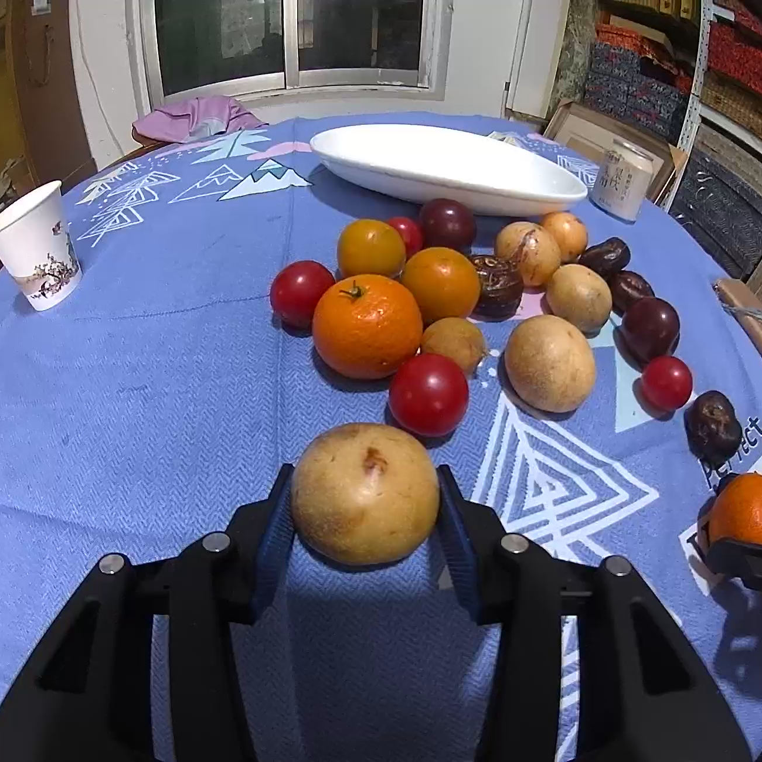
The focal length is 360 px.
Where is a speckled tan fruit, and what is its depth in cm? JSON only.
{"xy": [547, 356], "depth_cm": 13.3}
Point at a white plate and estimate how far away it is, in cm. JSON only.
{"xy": [414, 162], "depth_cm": 32.2}
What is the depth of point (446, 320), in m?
0.149
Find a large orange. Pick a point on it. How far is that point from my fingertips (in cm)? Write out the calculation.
Where the fingertips would meet: at (363, 480), depth ≈ 13.1 cm
Large orange: at (368, 321), depth ≈ 13.4 cm
Forward = object depth − fingertip depth = 13.4 − 13.1 = 0.3 cm
Right of the fingertips ≈ 0.2 cm
Down from the fingertips ≈ -5.9 cm
Straight-line distance = √(forward² + right² + down²) = √(0.3² + 0.2² + (-5.9)²) = 5.9 cm
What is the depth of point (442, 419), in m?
0.127
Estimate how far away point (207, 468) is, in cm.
12.8
